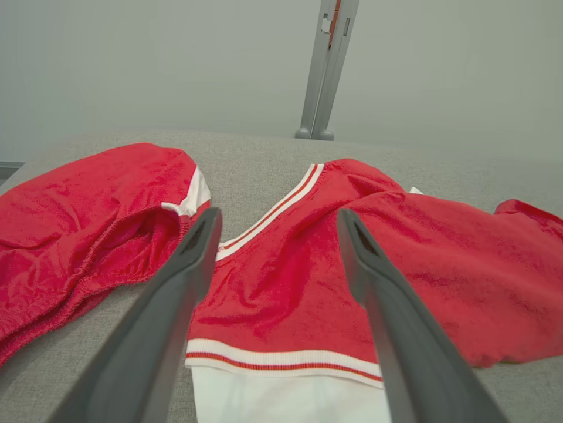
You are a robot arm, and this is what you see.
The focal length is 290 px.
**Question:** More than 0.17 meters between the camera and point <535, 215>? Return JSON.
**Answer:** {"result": true}

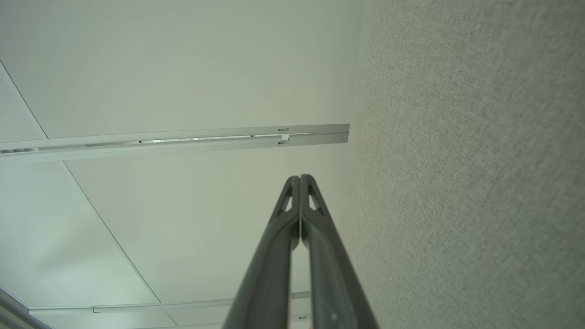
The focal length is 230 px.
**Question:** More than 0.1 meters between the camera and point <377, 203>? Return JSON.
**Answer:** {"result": true}

